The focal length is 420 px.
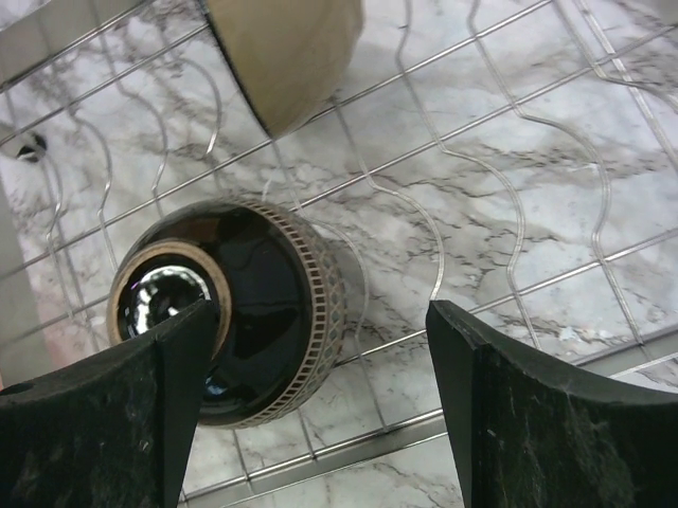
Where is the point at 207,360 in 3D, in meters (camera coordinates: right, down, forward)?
(-0.043, 0.034, 0.135)

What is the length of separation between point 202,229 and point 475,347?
12.2 centimetres

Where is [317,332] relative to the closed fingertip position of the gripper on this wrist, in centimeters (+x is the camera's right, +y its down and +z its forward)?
(-0.3, 1.4, 2.8)

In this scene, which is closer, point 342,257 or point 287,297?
point 287,297

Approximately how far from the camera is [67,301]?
29.6cm

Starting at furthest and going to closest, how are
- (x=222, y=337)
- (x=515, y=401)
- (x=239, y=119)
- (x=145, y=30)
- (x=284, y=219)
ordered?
(x=145, y=30) → (x=239, y=119) → (x=284, y=219) → (x=222, y=337) → (x=515, y=401)

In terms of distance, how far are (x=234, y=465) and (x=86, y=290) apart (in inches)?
6.32

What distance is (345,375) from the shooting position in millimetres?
244

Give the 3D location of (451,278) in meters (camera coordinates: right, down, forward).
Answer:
(0.063, 0.013, 0.236)

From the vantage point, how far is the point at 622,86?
0.742 feet

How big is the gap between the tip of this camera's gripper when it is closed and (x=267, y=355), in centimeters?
3.6

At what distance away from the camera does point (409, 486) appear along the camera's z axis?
0.750 ft

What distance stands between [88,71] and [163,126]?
8.7 cm

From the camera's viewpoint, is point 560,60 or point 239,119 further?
point 239,119

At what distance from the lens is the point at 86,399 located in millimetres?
71

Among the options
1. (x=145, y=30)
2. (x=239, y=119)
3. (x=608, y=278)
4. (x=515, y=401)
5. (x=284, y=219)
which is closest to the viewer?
(x=515, y=401)

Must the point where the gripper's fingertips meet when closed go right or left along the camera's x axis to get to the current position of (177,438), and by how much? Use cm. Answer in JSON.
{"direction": "left", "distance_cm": 3.7}

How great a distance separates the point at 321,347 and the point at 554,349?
128 mm

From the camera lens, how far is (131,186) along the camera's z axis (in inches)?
11.59

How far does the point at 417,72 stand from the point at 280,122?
0.392ft

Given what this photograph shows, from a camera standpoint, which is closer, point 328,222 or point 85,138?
point 328,222

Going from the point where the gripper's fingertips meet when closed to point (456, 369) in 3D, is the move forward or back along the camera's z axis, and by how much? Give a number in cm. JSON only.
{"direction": "back", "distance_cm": 3.5}

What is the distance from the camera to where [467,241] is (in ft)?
0.78

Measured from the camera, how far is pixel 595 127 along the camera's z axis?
227 millimetres

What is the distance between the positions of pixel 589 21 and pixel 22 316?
422 millimetres

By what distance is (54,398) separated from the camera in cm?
6.6

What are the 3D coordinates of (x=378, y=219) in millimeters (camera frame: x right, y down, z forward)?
(23, -22, 250)
